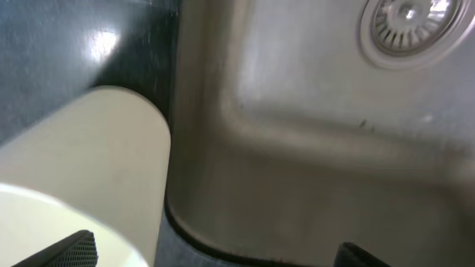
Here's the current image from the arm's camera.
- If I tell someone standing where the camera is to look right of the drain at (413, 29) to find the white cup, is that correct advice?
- No.
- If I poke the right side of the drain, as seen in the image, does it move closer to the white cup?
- Yes.
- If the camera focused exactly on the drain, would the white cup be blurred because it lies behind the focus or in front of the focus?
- In front of the focus.
